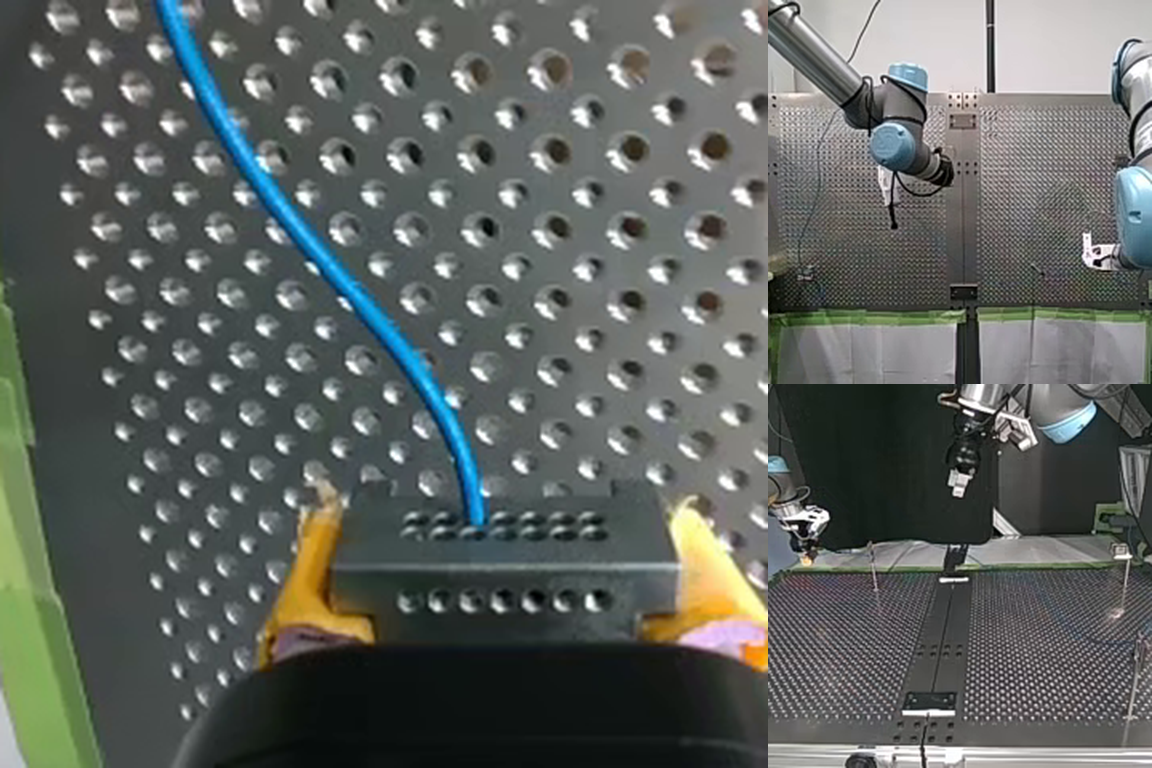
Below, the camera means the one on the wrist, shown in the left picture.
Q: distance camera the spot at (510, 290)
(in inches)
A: It's 10.4 inches away.
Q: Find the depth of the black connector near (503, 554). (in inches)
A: Roughly 4.4 inches.
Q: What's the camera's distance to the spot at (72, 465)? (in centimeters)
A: That's 35.4 centimeters.
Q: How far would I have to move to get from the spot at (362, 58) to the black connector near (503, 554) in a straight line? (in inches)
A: Looks like 7.1 inches.
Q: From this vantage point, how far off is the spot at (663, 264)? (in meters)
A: 0.249 meters, roughly.
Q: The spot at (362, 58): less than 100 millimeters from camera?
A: No.
